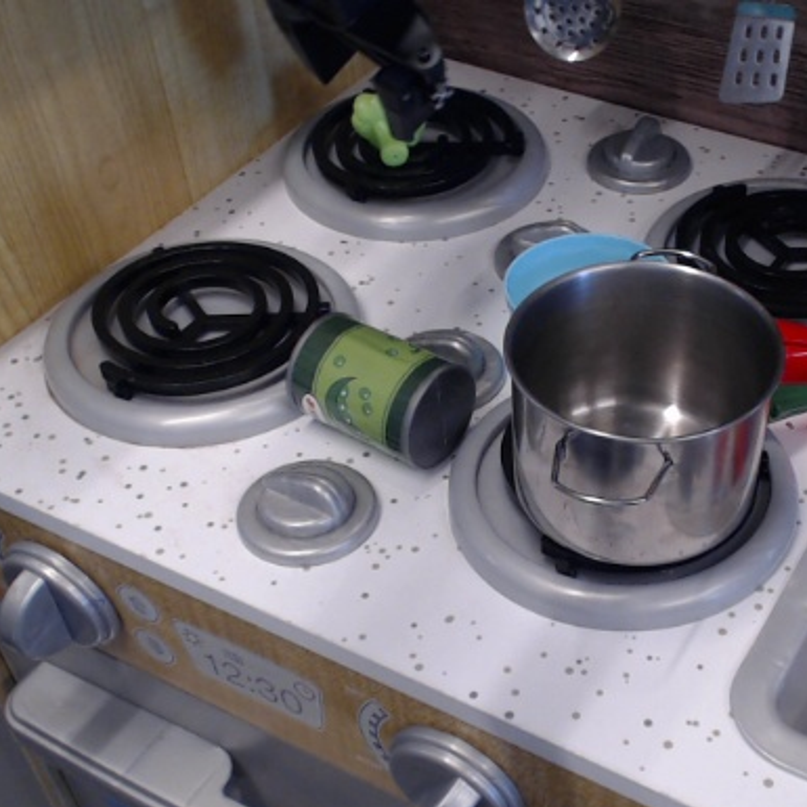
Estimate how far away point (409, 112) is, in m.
0.522
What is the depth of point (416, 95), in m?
0.518
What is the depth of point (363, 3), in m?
0.493
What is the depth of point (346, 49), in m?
0.569
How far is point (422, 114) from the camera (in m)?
0.548
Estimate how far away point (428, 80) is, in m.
0.502
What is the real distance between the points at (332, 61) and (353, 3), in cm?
8.2
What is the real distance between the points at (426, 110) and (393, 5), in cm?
5.5
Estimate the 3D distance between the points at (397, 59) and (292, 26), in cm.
6.7
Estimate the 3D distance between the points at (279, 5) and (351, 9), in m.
0.051
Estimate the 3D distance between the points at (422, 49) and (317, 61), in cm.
8.6
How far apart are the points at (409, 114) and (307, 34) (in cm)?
6.3
